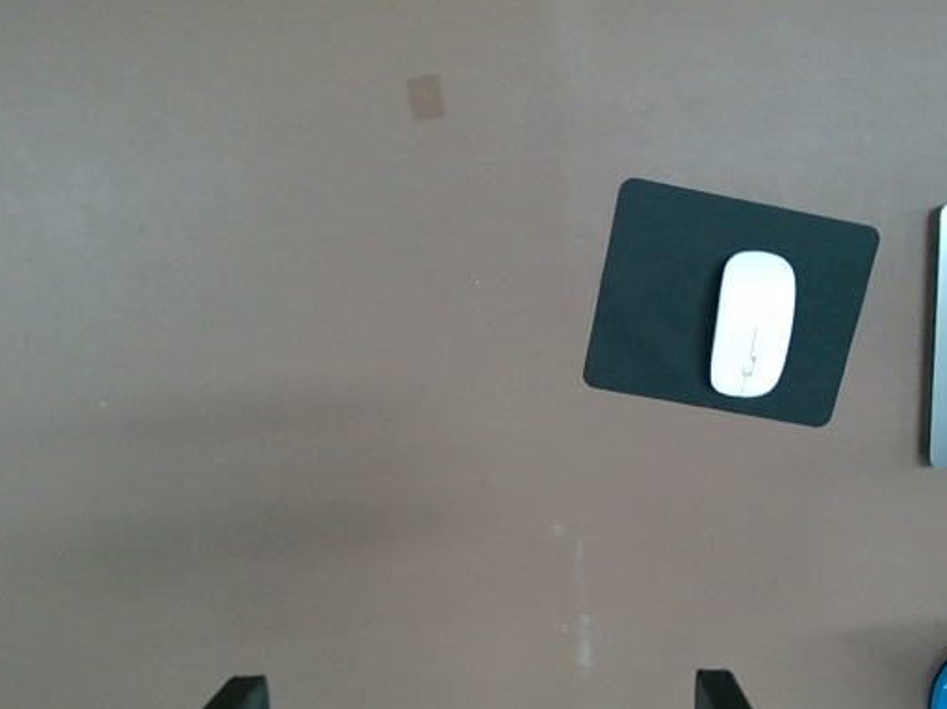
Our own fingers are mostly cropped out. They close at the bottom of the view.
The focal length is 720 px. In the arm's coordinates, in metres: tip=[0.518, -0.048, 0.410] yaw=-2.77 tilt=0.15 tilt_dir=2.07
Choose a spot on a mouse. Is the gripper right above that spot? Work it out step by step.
Mouse: pixel (752, 323)
Where the gripper would land: (507, 369)
Offset right in the image ≈ 0.189 m
Offset up in the image ≈ 0.034 m
Image right, in the arm's axes = (cos(yaw), sin(yaw)) = (cos(-2.77), sin(-2.77)) = (-0.932, -0.363)
Image up, in the arm's axes = (-sin(yaw), cos(yaw)) = (0.363, -0.932)
Move = offset right × image right + offset up × image up = 0.189 × (-0.932, -0.363) + 0.034 × (0.363, -0.932) = (-0.164, -0.100) m
Target = tip + move = (0.518, -0.048) + (-0.164, -0.100) = (0.354, -0.148) m
Length of the move = √((-0.164)² + (-0.100)²) = 0.192 m
Lined up (within 0.02 m)? 0.192 ≥ 0.02, so no
